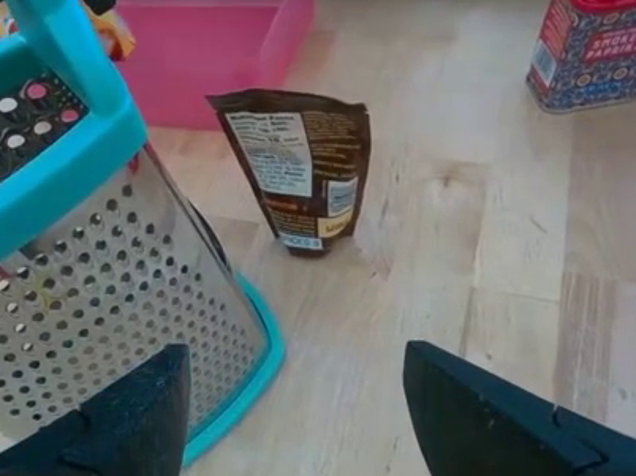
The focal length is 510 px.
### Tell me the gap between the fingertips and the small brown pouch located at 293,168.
Roughly 7.9 in

